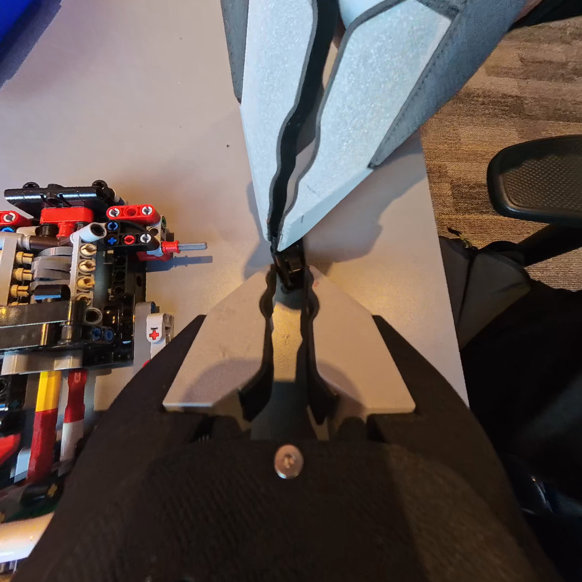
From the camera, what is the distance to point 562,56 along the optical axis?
1.24 meters

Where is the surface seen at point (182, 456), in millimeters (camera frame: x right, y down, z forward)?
(-22, 34, 50)

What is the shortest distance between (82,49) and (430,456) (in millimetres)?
318

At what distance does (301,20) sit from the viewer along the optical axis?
7.8cm

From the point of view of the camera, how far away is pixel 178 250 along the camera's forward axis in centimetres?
13.7

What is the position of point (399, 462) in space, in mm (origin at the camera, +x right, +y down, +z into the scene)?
(22, 35, 50)

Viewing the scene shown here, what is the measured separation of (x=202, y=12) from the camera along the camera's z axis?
204mm

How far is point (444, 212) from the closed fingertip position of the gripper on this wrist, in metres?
1.08

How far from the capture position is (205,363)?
0.07m

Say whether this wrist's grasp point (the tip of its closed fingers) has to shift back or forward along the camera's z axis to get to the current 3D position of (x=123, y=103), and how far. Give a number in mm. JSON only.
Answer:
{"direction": "forward", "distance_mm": 24}

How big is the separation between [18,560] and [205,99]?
0.26 m

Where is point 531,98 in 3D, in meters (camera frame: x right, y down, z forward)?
(1.137, -0.913, 1.155)

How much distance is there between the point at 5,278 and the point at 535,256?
541 millimetres

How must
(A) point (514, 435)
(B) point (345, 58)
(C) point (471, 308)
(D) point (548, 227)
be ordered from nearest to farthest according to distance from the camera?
(B) point (345, 58) < (A) point (514, 435) < (C) point (471, 308) < (D) point (548, 227)

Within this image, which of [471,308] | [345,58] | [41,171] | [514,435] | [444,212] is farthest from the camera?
[444,212]

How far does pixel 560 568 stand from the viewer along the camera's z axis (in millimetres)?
147

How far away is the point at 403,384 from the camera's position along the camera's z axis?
69 millimetres

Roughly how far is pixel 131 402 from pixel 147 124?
0.19 m

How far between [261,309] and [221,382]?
36mm

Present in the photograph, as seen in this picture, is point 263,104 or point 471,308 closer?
point 263,104

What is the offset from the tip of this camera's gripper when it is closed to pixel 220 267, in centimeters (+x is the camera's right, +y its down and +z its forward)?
(-4.4, 0.0, 0.1)

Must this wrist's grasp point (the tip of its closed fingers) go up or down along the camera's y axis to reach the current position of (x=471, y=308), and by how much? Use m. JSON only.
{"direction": "down", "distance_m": 0.033}

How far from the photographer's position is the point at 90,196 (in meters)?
0.12

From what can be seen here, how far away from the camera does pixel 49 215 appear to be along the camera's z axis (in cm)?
12.3

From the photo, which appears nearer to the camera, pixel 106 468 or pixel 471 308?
pixel 106 468

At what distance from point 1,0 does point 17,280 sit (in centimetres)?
21.2

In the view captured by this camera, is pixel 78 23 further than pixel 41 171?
Yes
